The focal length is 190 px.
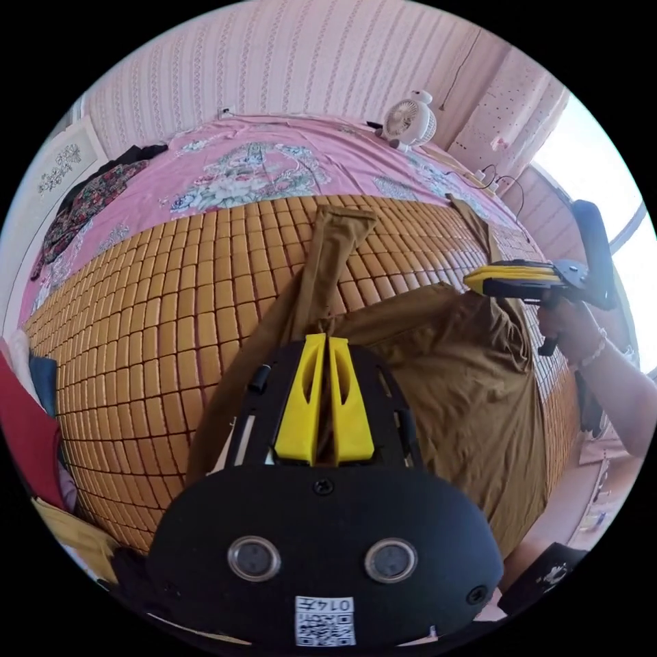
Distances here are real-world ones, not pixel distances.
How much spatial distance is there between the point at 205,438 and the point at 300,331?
13.7 cm

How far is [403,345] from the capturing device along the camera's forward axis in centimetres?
21.2

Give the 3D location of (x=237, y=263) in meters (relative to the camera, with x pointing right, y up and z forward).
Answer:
(-0.115, 0.090, 0.215)

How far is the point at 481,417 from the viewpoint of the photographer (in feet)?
0.613

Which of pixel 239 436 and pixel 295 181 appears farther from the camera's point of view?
pixel 295 181

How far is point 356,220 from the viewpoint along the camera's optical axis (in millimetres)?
273

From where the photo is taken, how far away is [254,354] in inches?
6.87

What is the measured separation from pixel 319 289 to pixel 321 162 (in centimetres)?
40.6

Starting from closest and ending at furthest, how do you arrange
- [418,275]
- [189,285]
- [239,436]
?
[239,436] → [189,285] → [418,275]

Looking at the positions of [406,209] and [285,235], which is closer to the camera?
[285,235]

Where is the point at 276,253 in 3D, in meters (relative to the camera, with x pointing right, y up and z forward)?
(-0.070, 0.106, 0.229)

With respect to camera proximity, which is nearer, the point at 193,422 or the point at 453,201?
the point at 193,422

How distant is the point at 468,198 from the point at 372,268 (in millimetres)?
689

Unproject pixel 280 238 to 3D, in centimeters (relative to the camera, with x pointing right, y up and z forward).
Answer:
(-6.9, 13.4, 24.0)

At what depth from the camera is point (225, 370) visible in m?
0.168

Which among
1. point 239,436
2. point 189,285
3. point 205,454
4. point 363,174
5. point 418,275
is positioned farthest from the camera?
point 363,174

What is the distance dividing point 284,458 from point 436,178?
0.855 m

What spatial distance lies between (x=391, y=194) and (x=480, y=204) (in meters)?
0.538

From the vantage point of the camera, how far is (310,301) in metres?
0.201

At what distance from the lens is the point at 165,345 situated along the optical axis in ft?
0.526

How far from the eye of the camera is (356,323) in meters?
0.204

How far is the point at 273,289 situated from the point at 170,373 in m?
0.144

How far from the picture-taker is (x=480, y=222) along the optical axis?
0.400 m
